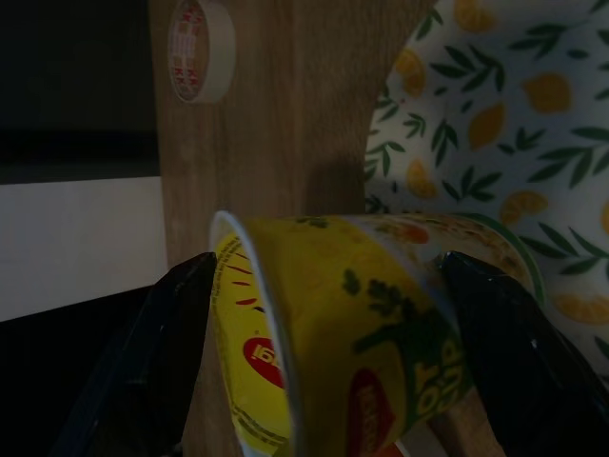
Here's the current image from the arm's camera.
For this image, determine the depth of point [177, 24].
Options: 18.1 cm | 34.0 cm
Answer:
34.0 cm
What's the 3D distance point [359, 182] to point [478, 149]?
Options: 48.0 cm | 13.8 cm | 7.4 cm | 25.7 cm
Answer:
7.4 cm
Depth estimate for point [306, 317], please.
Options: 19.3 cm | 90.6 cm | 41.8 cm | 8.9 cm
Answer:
8.9 cm
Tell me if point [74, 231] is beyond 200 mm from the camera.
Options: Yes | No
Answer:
Yes
